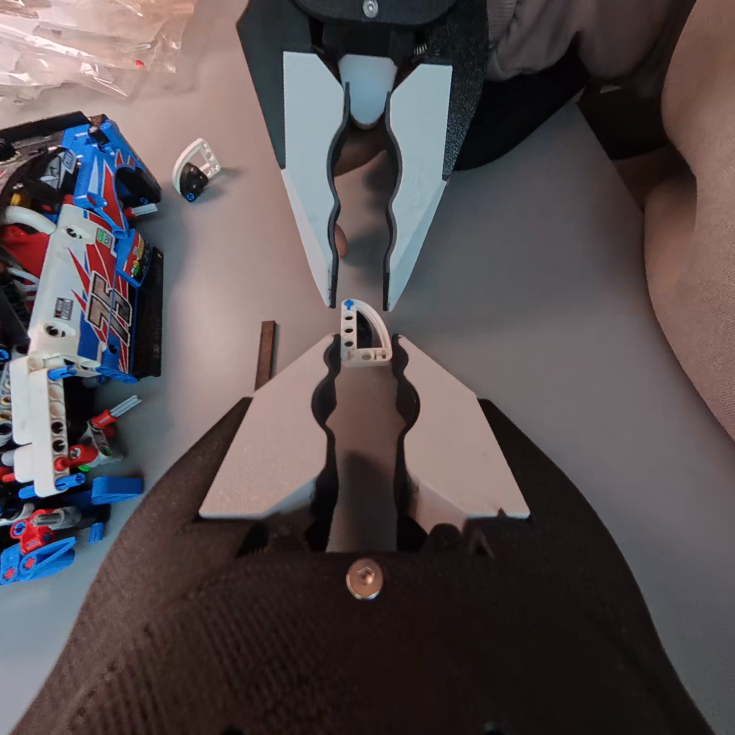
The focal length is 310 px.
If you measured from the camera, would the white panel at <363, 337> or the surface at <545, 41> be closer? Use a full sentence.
Comparing the white panel at <363, 337> with the surface at <545, 41>, the nearer to the camera is the white panel at <363, 337>.
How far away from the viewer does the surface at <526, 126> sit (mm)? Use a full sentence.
Relative to the camera, the surface at <526, 126> sits at a depth of 215 mm.
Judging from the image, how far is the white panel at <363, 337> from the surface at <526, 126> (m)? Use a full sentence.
Going straight from the white panel at <363, 337> to the surface at <526, 126> covers 0.199 m.
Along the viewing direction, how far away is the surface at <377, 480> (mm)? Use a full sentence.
The surface at <377, 480> appears at a camera distance of 146 mm.
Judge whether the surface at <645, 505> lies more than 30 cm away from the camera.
no
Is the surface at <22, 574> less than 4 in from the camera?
no
